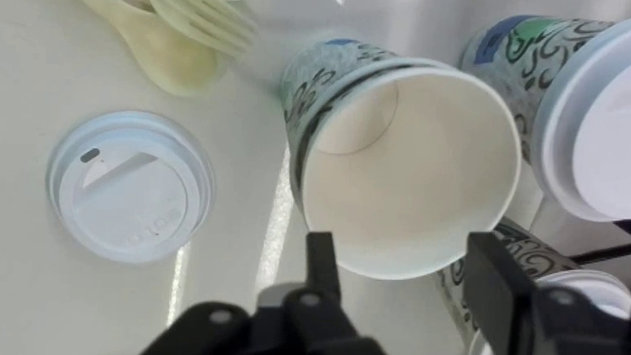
(1) Let me know the depth of the surface at x=163, y=262. (Unit: cm)
Solution: 37.0 centimetres
(2) distance from camera to the surface at x=10, y=147? (Unit: cm)
Solution: 31.9 centimetres
(3) The surface at x=274, y=85 vs the surface at x=604, y=67: is the first one farther from the camera?
Solution: Yes
